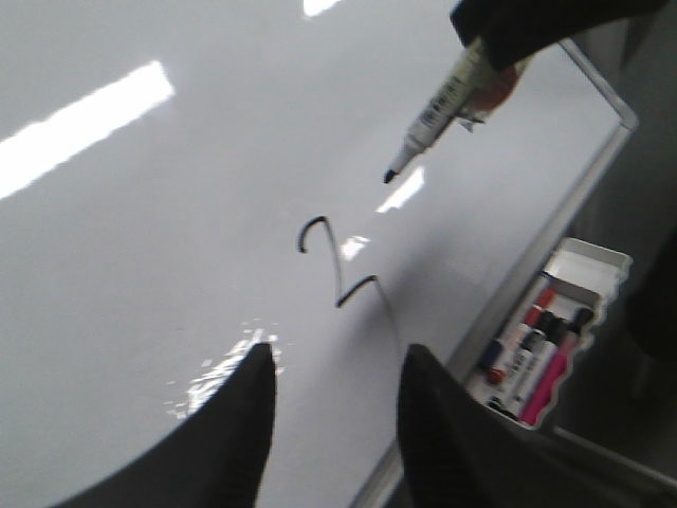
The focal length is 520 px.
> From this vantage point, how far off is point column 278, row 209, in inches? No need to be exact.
Looks like 14 in.
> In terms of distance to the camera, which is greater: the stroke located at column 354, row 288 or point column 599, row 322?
I think point column 599, row 322.
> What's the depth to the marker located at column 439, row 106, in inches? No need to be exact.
9 in from the camera.
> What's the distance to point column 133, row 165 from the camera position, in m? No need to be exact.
0.31 m or so.
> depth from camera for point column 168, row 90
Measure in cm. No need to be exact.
Depth: 34 cm.
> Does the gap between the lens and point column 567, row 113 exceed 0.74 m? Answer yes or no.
no
